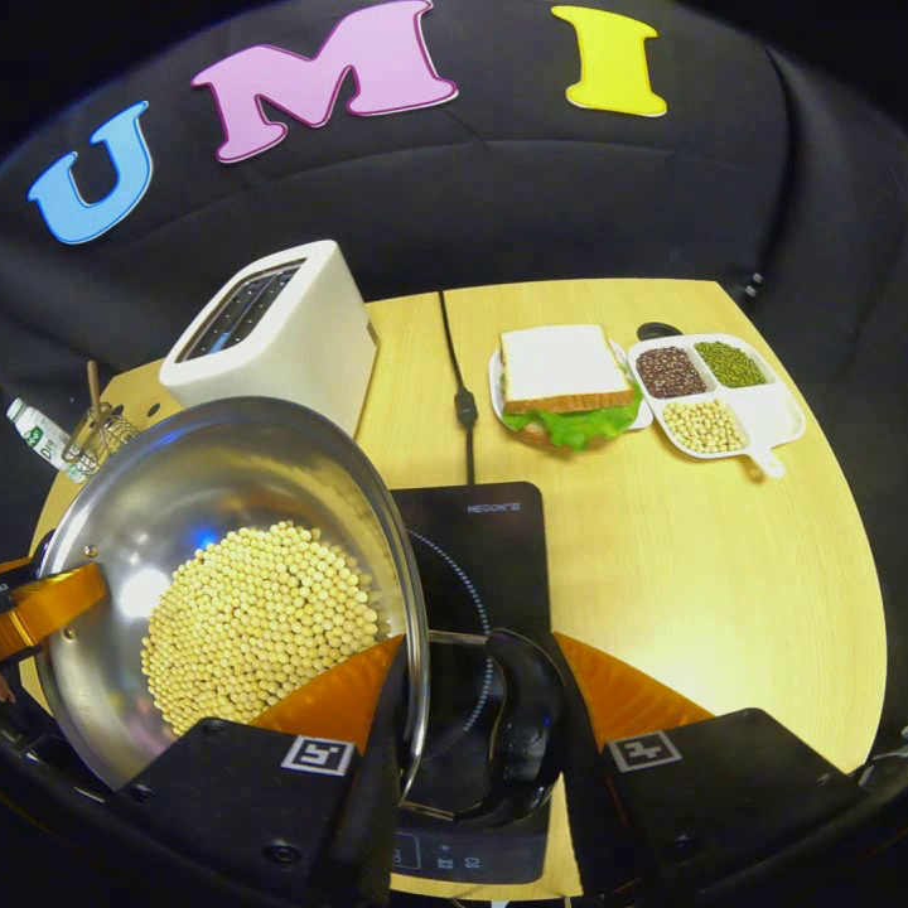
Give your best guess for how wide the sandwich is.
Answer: About 10.8cm, judging by the image.
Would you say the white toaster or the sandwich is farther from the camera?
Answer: The sandwich.
